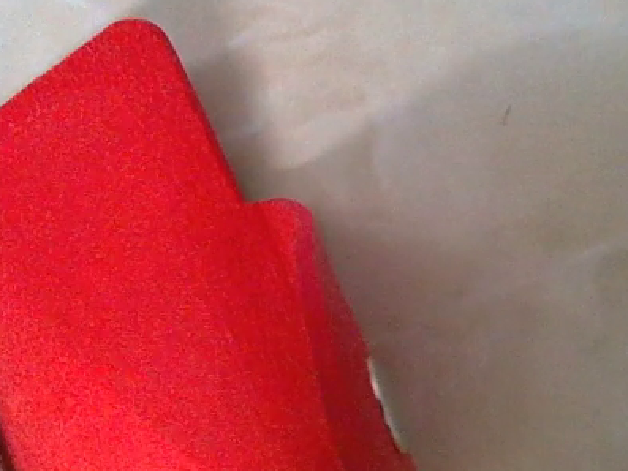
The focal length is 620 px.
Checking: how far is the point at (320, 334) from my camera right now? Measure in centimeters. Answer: approx. 8 centimeters
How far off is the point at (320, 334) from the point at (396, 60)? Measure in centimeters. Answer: approx. 4 centimeters
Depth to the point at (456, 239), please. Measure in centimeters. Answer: approx. 8 centimeters
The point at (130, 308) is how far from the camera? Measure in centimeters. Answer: approx. 10 centimeters
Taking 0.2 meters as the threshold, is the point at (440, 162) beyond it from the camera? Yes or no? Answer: no
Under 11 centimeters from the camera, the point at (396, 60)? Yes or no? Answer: yes
